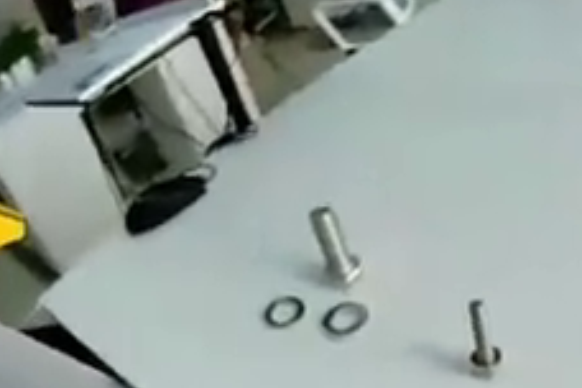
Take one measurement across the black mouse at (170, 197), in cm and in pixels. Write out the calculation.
Physical size ≈ 11.3 cm
Opposite edges: (126, 220), (208, 179)
Size in the image = √((208 − 126)² + (220 − 179)²) = 92 px
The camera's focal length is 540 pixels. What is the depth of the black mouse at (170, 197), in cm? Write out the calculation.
Depth = focal length × physical size / size in the image = 540 × 11.3 / 92 = 66.3 cm
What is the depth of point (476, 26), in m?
0.855
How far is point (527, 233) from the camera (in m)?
0.412
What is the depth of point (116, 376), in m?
0.453
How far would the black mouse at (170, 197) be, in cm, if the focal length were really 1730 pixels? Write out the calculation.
Depth = focal length × physical size / size in the image = 1730 × 11.3 / 92 = 212.5 cm
